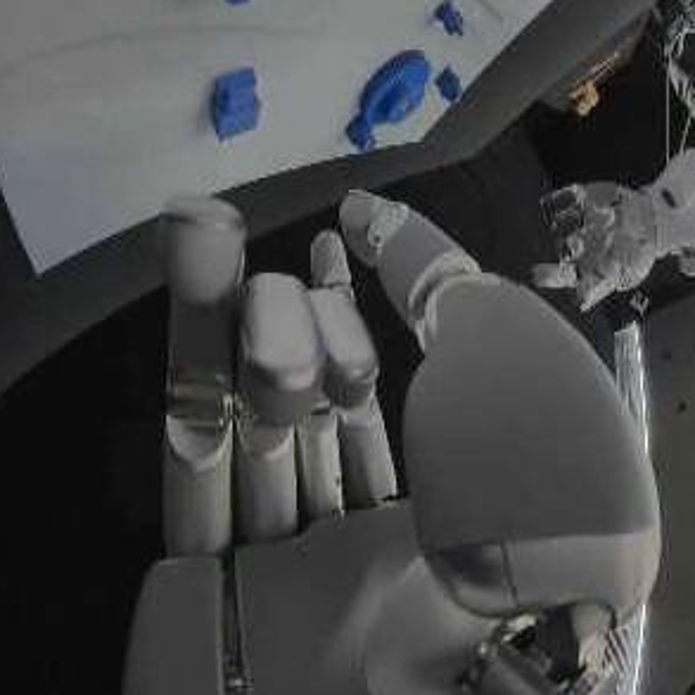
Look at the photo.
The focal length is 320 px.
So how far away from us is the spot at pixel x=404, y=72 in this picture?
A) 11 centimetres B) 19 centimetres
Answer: B
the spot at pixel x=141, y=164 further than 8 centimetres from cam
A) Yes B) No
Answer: A
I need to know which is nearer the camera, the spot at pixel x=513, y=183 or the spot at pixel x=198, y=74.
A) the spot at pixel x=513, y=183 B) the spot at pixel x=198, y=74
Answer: B
